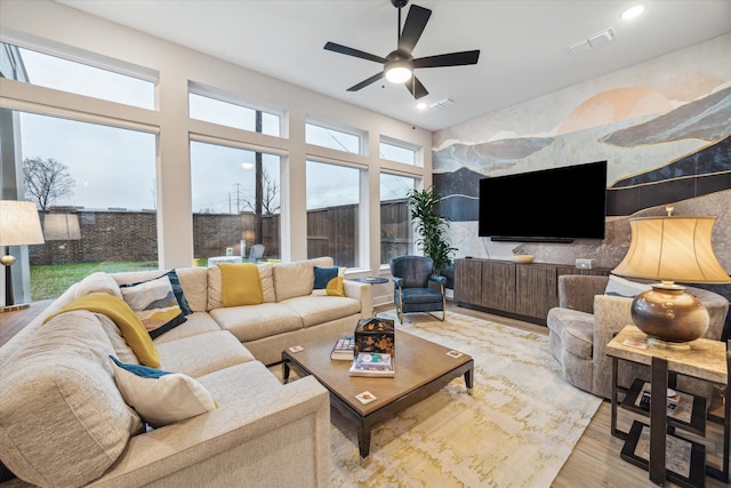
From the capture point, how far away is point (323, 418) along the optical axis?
46.8 inches

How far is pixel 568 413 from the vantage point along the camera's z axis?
81.8 inches

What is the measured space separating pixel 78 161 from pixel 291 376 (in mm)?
2825

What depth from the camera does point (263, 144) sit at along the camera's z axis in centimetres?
375

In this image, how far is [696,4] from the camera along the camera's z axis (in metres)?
2.55

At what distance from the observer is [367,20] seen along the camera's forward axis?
2.73 metres

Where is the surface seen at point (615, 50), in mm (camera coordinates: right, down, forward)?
(2703, -2090, 3223)

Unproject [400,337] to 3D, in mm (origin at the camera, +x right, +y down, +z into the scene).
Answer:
(300, 807, 2562)

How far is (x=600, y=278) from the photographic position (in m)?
3.07

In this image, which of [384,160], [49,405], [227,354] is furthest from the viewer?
[384,160]

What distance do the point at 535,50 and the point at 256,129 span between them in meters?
3.34

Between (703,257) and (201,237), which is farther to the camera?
(201,237)

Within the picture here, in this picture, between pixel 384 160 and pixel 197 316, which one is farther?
pixel 384 160

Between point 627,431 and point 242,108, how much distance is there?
4727 millimetres

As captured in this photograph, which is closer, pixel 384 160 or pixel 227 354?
pixel 227 354

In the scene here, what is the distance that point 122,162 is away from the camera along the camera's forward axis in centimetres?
301

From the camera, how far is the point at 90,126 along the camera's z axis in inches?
112

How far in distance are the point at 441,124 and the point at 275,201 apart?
10.8 ft

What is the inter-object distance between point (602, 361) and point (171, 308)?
3.38 metres

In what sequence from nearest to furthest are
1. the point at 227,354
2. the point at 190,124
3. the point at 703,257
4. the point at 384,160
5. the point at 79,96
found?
the point at 703,257 → the point at 227,354 → the point at 79,96 → the point at 190,124 → the point at 384,160

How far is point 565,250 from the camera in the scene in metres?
4.08

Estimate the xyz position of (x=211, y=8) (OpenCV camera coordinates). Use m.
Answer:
(-1.34, -2.06, 2.60)

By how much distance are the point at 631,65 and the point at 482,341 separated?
3682mm
